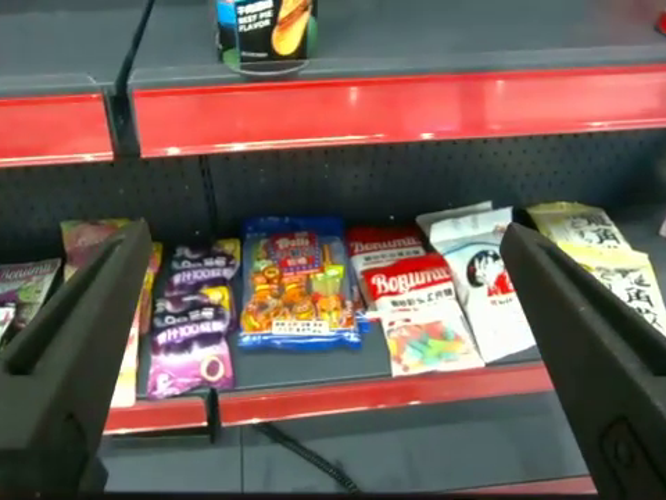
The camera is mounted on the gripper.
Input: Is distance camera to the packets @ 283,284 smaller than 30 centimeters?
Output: No
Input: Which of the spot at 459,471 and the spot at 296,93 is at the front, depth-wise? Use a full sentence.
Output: Between the spot at 459,471 and the spot at 296,93, the one that comes first in depth is the spot at 296,93.
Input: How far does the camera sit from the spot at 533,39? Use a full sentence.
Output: The camera sees the spot at 533,39 at a depth of 32.8 centimeters.
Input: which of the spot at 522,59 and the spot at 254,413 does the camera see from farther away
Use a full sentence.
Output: As for the spot at 522,59 and the spot at 254,413, the farther away is the spot at 254,413.
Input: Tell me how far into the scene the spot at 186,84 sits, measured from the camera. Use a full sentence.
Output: The camera is separated from the spot at 186,84 by 27.3 centimeters.
